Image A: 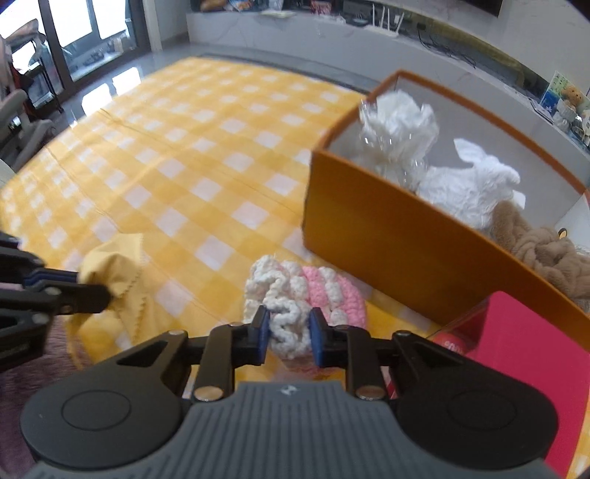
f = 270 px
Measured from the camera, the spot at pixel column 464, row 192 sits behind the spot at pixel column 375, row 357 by 0.118 metres.
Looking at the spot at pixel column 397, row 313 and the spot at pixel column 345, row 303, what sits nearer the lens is the spot at pixel column 345, row 303.
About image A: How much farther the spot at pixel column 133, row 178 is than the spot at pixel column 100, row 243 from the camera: 0.054 metres.
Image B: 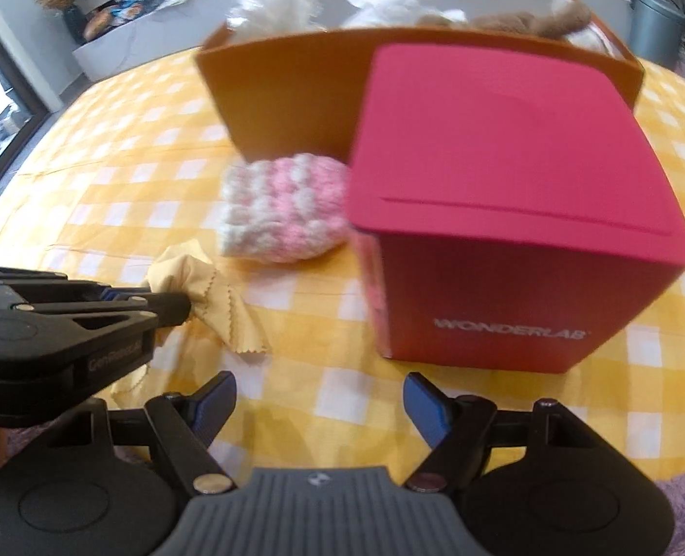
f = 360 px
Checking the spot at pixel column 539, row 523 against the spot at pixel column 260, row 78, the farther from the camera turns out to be the spot at pixel column 260, row 78.
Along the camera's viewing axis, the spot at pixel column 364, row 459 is 0.189 metres out.
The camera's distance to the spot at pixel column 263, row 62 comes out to 0.195 metres.
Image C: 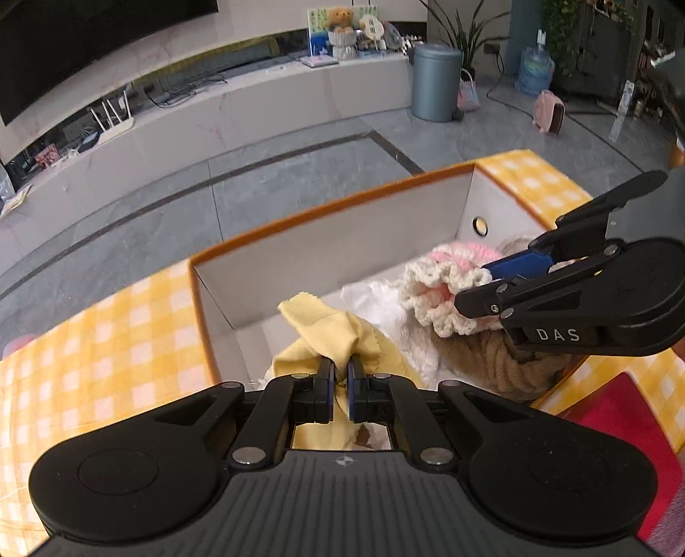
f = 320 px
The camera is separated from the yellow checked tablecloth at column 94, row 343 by 0.313 metres.
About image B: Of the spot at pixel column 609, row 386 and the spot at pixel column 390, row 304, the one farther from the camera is the spot at pixel column 609, row 386.
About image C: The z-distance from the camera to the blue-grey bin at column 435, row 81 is 1.248 metres.
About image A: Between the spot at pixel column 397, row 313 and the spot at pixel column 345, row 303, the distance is 0.098 metres.
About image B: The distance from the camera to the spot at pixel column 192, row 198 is 0.317 metres.
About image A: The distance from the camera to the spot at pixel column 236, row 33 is 1.514 metres.
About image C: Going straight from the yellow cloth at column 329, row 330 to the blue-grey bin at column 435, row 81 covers 1.554 metres.
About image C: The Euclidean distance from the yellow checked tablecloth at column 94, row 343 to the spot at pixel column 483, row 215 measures 0.490 metres.
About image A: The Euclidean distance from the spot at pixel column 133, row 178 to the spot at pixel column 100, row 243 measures 0.104 metres.
